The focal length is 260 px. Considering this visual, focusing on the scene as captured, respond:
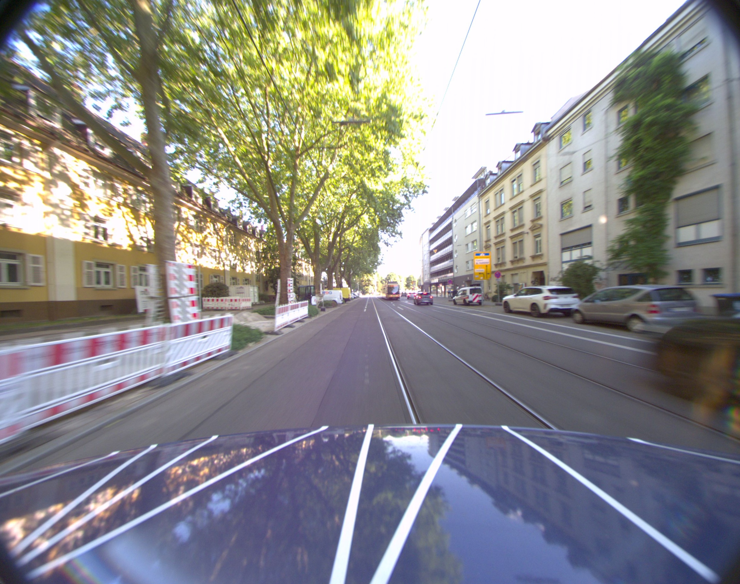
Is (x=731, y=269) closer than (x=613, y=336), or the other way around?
(x=613, y=336)

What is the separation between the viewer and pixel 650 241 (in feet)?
44.6

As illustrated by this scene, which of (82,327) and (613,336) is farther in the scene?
(82,327)

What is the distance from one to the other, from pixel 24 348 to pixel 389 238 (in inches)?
1358

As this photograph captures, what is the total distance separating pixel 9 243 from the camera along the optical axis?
12357 millimetres

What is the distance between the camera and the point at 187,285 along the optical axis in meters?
7.97

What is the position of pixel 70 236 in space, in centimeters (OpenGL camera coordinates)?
(-1714, 333, -1478)

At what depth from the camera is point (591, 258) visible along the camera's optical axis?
16317 millimetres

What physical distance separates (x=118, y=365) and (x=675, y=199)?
21911 mm

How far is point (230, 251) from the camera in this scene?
32681mm

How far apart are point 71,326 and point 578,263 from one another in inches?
1104

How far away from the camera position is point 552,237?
869 inches

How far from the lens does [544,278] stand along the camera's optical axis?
80.1ft

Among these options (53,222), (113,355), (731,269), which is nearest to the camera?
(113,355)

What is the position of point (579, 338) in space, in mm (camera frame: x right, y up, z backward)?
(6707, -1401, -8363)

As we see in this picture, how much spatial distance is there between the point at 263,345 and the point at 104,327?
34.1 ft

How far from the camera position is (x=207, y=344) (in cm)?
689

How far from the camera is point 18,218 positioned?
1283 centimetres

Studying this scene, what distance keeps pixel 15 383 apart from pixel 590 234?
25.1 m

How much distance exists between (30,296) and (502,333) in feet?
72.8

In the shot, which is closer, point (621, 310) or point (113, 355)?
point (113, 355)

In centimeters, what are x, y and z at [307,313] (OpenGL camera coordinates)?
(-407, -118, -1644)

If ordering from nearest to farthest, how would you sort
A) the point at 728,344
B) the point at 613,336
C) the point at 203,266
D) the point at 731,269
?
1. the point at 728,344
2. the point at 613,336
3. the point at 731,269
4. the point at 203,266
